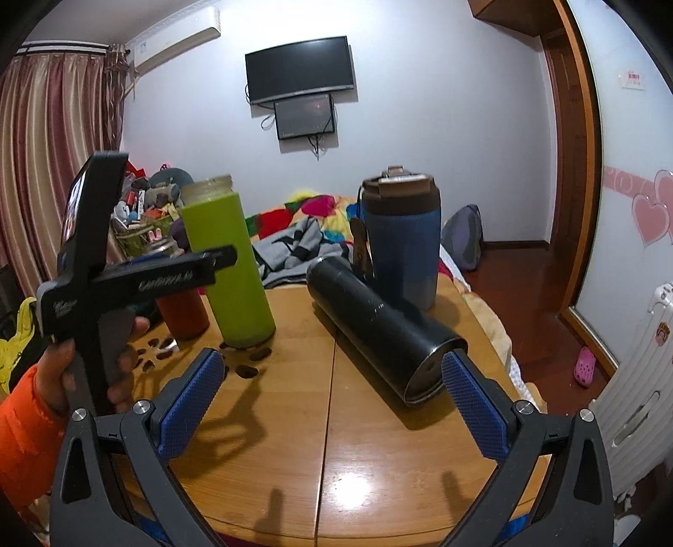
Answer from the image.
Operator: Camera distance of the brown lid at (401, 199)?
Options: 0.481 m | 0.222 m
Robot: 0.222 m
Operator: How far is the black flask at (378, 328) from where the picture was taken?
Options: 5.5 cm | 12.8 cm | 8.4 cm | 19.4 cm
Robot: 19.4 cm
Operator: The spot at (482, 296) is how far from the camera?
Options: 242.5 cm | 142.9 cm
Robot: 142.9 cm
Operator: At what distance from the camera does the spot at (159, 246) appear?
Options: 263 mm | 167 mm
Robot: 263 mm
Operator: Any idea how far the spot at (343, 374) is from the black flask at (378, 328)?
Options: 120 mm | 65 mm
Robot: 65 mm
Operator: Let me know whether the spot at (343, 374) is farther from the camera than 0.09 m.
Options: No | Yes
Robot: Yes
